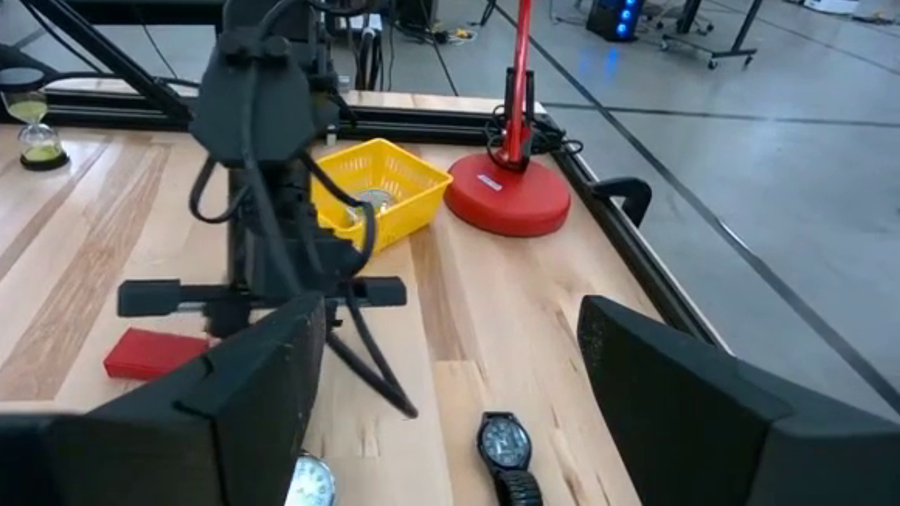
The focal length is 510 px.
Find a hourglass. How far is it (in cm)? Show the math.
Pixel: (20, 81)
Endpoints: (14, 68), (44, 170)
Size in the image = sqrt((44 - 14)^2 + (170 - 68)^2) = 106 px
Actual size ≈ 10.8 cm
Depth = focal length * actual size / size in the image = 510 * 10.8 / 106 = 52.0 cm
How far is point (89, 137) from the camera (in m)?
0.62
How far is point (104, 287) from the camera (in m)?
0.43
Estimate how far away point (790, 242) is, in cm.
220.4
